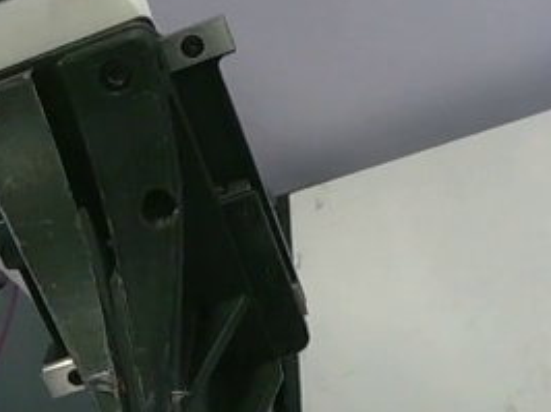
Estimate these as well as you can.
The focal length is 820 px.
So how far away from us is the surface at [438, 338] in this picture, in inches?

Close to 23 inches.

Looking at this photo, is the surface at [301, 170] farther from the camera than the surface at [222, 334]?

Yep.

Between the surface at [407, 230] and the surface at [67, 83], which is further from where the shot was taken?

I'd go with the surface at [407, 230].

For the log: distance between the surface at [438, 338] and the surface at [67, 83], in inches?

~17 inches

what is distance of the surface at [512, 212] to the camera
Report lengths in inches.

About 25 inches.

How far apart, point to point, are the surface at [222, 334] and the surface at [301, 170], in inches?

That's roughly 24 inches.

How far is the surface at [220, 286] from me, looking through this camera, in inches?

Roughly 8 inches.

